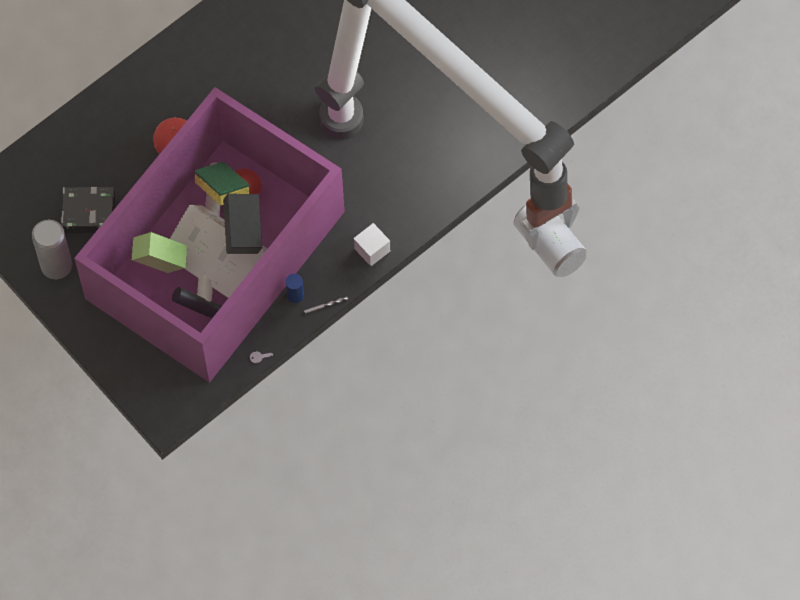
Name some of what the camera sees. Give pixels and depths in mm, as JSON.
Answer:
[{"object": "can", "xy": [52, 249], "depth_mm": 5311}, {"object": "cylinder", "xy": [294, 288], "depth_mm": 5350}]

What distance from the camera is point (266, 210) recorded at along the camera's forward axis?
546.9cm

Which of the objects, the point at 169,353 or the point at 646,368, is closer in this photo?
the point at 169,353

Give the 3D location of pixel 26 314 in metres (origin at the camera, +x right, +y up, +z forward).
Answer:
(-0.734, -0.028, 6.358)

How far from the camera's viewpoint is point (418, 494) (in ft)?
20.343

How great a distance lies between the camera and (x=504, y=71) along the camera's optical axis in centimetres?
556.8

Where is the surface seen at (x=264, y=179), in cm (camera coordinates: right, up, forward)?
(-23.0, 20.4, 549.1)

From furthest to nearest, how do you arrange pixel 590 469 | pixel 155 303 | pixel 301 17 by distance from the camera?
pixel 590 469 → pixel 301 17 → pixel 155 303

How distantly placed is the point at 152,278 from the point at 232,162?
25.0 cm

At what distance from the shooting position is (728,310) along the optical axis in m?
6.341

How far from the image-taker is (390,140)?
18.110ft

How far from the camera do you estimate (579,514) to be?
6.180 metres

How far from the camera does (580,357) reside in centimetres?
630.6

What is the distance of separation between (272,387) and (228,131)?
0.943 m

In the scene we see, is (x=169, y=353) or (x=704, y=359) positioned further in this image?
(x=704, y=359)

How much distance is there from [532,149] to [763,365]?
1.444 m

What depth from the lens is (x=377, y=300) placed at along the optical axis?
6.359 m

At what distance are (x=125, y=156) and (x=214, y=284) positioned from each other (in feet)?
1.035
